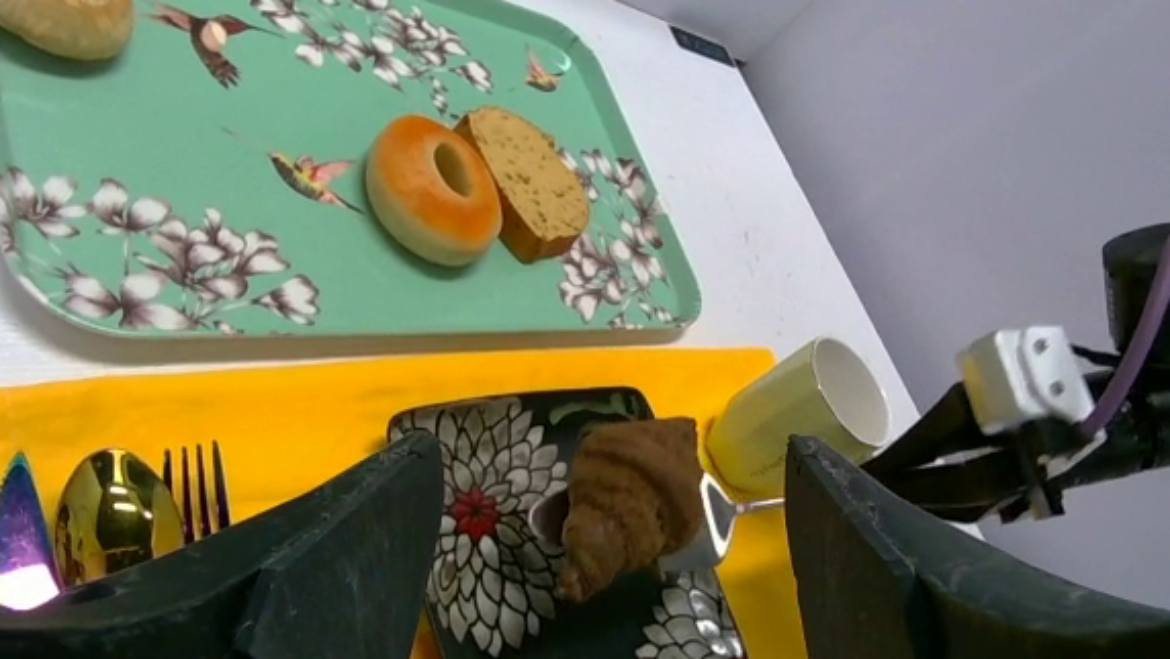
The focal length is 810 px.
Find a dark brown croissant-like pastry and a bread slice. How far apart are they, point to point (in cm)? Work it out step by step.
Dark brown croissant-like pastry: at (635, 486), depth ~ 36.5 cm
Bread slice: at (543, 199), depth ~ 55.1 cm
Gap in the image plane ~ 17.9 cm
Depth gap = 55.1 - 36.5 = 18.6 cm
Total distance = sqrt(gap in the image plane**2 + depth gap**2) = sqrt(17.9**2 + 18.6**2) = 25.8 cm
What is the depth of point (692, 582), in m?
0.487
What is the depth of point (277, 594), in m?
0.082
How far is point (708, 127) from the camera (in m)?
0.839
